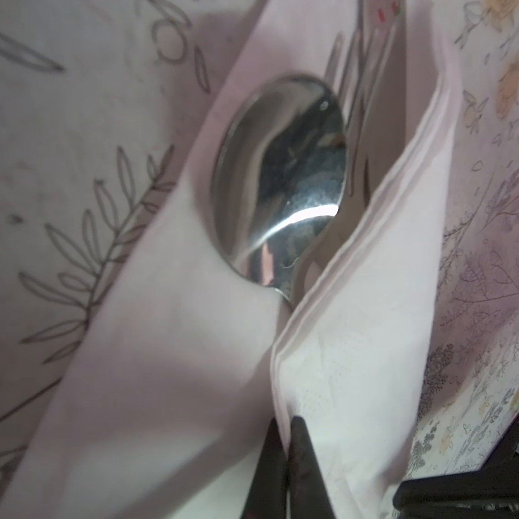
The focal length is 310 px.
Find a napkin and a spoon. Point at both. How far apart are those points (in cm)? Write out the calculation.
Napkin: at (195, 360), depth: about 7.1 cm
Spoon: at (275, 212), depth: about 6.8 cm
Difference in the image plane: about 3.6 cm
Depth difference = 7.1 - 6.8 = 0.3 cm
Total distance = sqrt(difference in the image plane^2 + depth difference^2) = sqrt(3.6^2 + 0.3^2) = 3.6 cm
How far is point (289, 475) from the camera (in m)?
0.071
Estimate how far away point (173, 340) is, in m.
0.067
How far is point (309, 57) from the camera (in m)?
0.069
